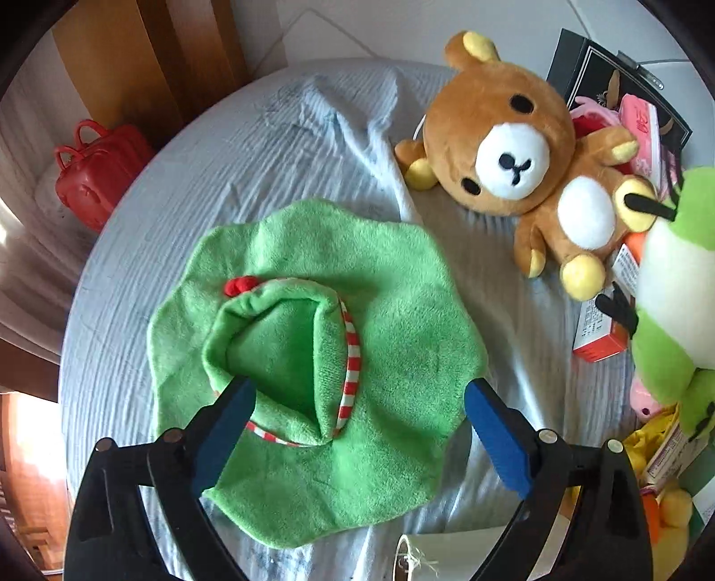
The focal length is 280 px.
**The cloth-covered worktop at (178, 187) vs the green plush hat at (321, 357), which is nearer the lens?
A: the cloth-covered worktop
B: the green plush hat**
B

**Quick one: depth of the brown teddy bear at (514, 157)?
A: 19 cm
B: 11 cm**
B

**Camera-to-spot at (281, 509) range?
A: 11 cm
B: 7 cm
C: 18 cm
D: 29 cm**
A

